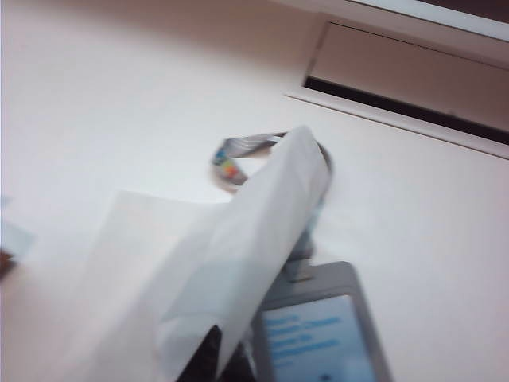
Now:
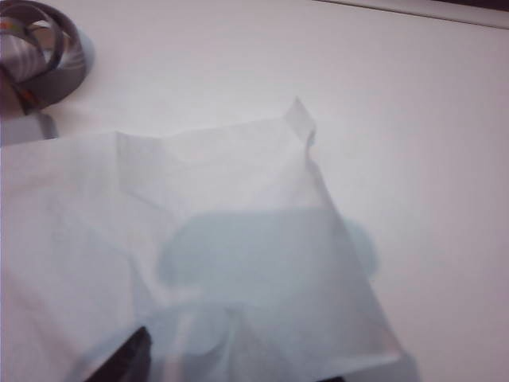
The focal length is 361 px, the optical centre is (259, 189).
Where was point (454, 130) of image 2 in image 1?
out of view
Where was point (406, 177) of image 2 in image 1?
out of view
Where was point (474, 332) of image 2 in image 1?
out of view
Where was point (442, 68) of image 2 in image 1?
out of view
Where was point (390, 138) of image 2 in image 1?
out of view
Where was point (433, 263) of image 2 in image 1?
out of view
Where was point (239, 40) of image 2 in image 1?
[435, 188]
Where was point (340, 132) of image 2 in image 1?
out of view
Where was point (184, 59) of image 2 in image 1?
[395, 196]
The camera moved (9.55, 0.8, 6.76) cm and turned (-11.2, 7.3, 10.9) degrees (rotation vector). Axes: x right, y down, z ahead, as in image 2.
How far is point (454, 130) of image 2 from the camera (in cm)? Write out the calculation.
Match in image 1: out of view, so can't triangulate
Depth ≈ 19.2 cm
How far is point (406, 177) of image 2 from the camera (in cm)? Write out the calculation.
Match in image 1: out of view, so can't triangulate
Depth ≈ 17.7 cm
